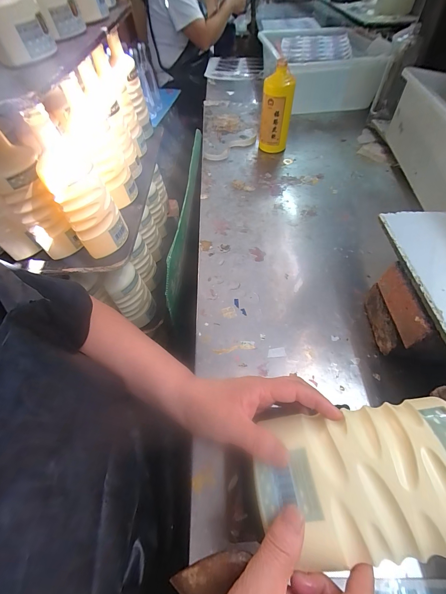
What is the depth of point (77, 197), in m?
0.42
